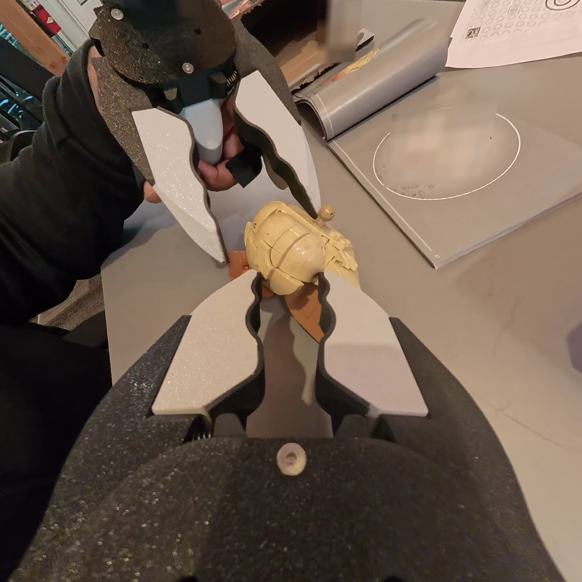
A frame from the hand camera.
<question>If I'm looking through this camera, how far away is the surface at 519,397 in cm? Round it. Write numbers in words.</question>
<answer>thirteen centimetres</answer>
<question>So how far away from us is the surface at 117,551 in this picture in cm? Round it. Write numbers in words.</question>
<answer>four centimetres</answer>
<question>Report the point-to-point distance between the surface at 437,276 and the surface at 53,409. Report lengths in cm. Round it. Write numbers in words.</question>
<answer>thirty-three centimetres</answer>
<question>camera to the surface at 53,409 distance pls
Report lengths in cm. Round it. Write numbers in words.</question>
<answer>twenty-one centimetres</answer>
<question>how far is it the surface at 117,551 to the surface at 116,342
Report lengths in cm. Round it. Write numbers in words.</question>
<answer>twenty-seven centimetres</answer>
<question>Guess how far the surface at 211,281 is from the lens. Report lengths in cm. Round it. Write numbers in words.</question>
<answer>twenty-five centimetres</answer>
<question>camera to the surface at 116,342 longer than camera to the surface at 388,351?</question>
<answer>yes</answer>
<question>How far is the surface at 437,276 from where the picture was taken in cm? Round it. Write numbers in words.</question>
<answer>seventeen centimetres</answer>
